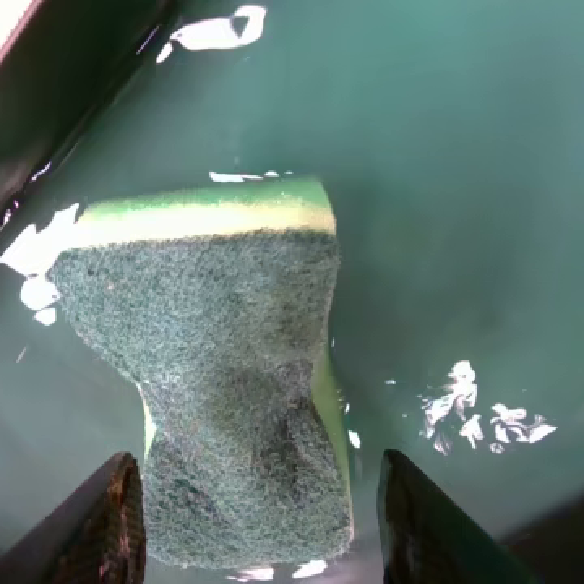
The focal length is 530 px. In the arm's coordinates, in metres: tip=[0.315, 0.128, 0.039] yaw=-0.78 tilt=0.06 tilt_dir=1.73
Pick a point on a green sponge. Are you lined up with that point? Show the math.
Green sponge: pixel (192, 278)
Where the gripper would land: (259, 425)
Gap right in the picture ≈ -0.013 m
Gap up in the picture ≈ 0.034 m
Picture right, in the arm's axes = (cos(yaw), sin(yaw)) = (cos(-0.78), sin(-0.78)) = (0.711, -0.703)
Picture up, in the arm's axes = (-sin(yaw), cos(yaw)) = (0.703, 0.711)
Move = gap right × picture right + gap up × picture up = -0.013 × (0.711, -0.703) + 0.034 × (0.703, 0.711) = (0.015, 0.033) m
Target = tip + move = (0.315, 0.128) + (0.015, 0.033) = (0.330, 0.161) m
Distance to move = √(0.015² + 0.033²) = 0.036 m
Lined up (within 0.02 m)? 0.036 ≥ 0.02, so no
